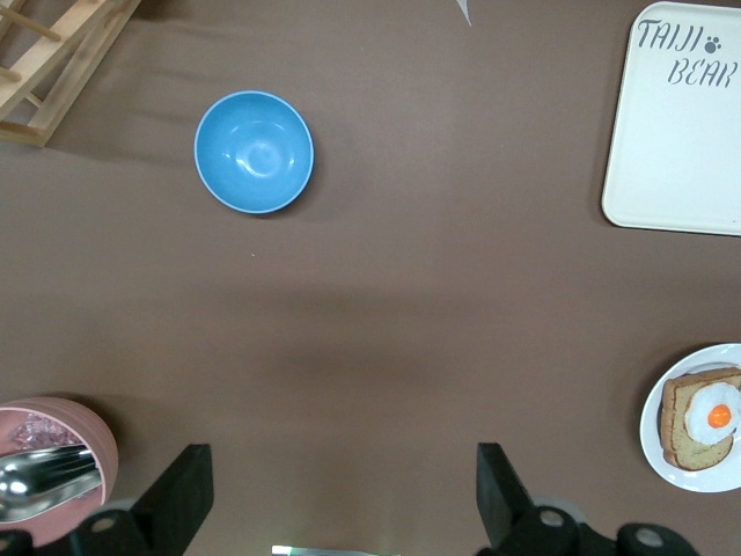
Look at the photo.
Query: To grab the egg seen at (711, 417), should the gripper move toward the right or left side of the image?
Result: right
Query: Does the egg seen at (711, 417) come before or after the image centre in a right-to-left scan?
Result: before
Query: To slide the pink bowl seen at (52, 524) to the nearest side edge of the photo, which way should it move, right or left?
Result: left
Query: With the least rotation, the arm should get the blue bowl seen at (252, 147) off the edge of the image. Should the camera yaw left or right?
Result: right
